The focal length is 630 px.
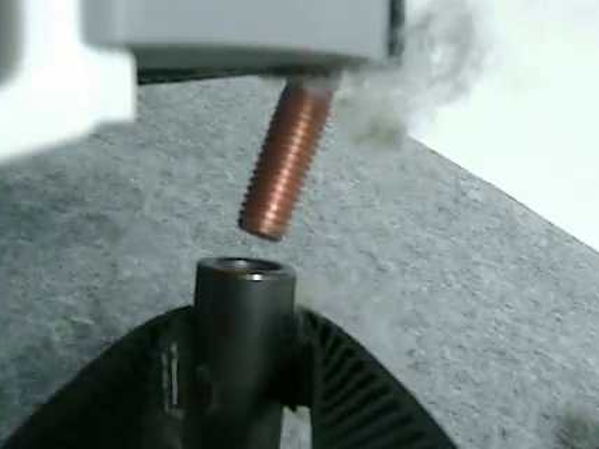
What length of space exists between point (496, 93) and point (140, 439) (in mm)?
399

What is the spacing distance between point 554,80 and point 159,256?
0.283 m

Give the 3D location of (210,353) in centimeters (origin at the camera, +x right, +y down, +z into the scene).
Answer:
(-1.6, 2.4, 11.7)

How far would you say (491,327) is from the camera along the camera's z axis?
0.339 metres

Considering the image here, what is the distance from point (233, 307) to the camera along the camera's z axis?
4.53 inches

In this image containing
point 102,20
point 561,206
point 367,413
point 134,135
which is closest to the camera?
point 102,20

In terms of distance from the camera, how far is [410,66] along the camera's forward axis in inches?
4.21

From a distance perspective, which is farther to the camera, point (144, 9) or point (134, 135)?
point (134, 135)

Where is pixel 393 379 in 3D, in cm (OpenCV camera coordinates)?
(1.5, 2.5, 10.6)

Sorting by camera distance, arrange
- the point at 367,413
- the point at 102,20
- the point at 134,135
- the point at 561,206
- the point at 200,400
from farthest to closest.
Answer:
the point at 561,206 > the point at 134,135 > the point at 200,400 > the point at 367,413 > the point at 102,20

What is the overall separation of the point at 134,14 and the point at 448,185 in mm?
400

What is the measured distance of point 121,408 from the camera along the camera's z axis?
95mm

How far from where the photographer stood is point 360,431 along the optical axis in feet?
0.312

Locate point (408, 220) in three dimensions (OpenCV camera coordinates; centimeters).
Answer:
(6.6, -0.3, 38.9)

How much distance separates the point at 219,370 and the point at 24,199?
0.674 feet

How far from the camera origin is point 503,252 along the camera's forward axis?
0.400m

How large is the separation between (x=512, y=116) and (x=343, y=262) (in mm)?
185

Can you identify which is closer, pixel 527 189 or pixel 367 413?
pixel 367 413

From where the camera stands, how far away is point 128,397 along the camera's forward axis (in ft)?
0.322

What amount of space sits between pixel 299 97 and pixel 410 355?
215 mm

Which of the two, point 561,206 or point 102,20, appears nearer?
point 102,20

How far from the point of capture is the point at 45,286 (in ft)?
0.831

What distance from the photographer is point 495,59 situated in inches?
16.86
